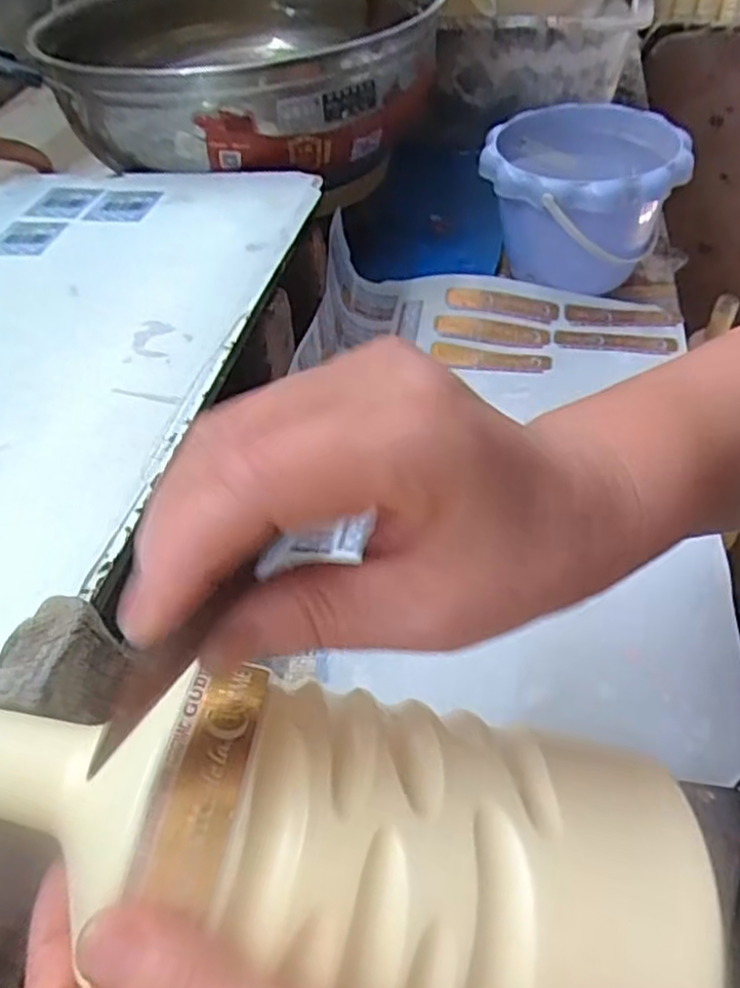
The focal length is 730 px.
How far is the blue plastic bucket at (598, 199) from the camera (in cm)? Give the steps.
Endpoints: (478, 171), (693, 171)
True size ≈ 18.0 cm
Size in the image = 693 − 478 = 215 px
Depth = focal length × true size / size in the image = 730 × 18.0 / 215 = 61.1 cm
